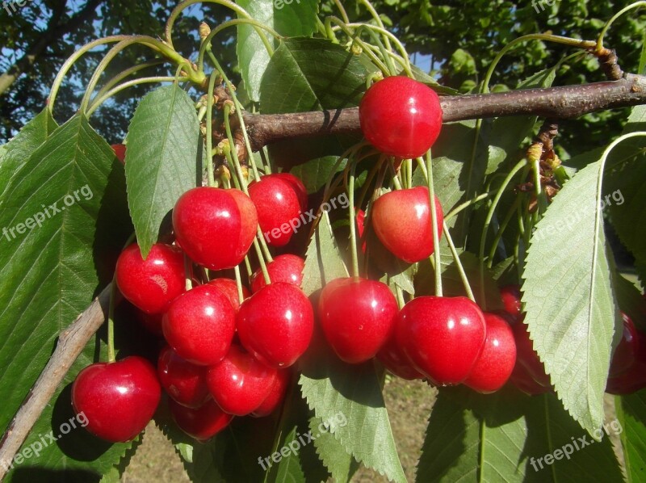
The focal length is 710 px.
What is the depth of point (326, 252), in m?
0.191
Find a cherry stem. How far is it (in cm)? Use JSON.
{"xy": [488, 224], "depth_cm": 21.0}
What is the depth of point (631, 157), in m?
0.231
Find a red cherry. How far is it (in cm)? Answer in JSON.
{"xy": [442, 337], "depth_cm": 17.4}
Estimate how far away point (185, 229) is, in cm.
17.1
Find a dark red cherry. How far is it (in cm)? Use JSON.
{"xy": [117, 397], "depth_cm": 18.0}
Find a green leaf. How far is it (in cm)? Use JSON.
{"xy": [573, 297], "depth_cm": 19.4}
